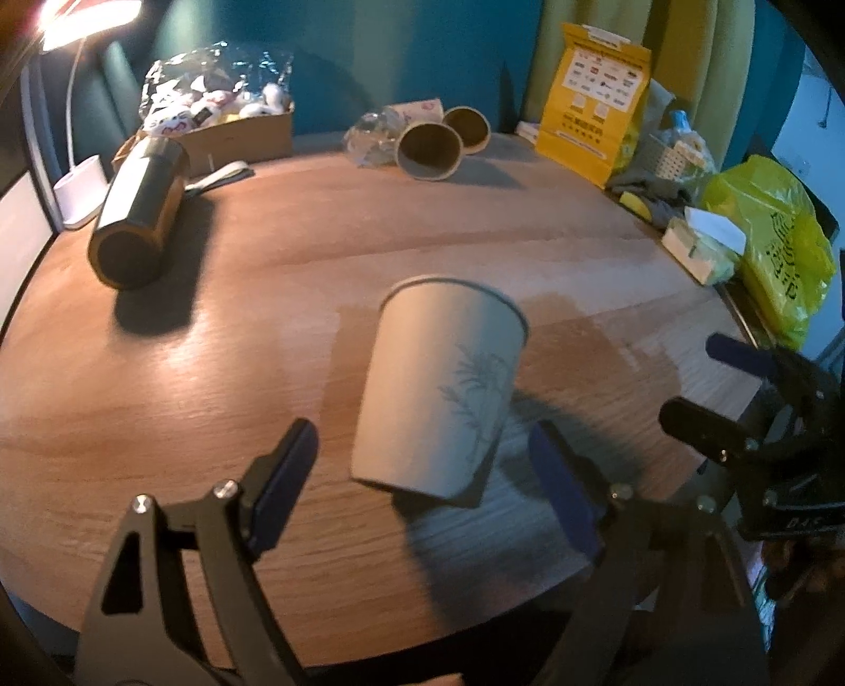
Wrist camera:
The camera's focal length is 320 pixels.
How wide is the plain beige paper cup at (450, 339) where the fingers would close on it?
A: 5.5cm B: 11.7cm
Answer: A: 5.5cm
